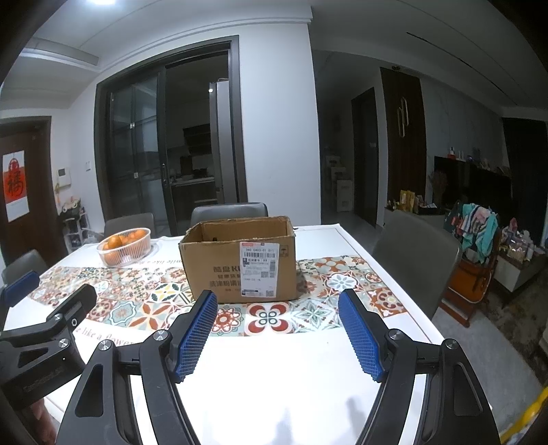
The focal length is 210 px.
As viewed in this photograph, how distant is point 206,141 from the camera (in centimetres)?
335.8

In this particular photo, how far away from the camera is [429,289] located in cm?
39.6

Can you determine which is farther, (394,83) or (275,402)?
(394,83)

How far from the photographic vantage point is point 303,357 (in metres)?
0.298

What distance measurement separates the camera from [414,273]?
46.6cm

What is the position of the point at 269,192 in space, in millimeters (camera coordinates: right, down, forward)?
(-57, -341, 1634)

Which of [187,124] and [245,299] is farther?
[187,124]

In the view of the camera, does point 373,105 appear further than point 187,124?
No

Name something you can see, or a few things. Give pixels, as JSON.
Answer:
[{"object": "rack", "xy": [475, 229]}]

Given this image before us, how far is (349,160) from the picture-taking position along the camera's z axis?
3519mm

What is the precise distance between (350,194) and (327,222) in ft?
2.717

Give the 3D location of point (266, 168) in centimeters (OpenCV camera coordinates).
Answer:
(-8.0, -51.5, 157.2)

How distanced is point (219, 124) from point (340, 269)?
1.649 meters

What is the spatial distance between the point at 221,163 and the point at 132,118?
1052 mm

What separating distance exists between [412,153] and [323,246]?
2455 mm

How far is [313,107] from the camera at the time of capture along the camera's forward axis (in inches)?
55.46

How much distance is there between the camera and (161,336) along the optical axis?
0.071m

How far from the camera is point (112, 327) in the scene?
1.102 feet
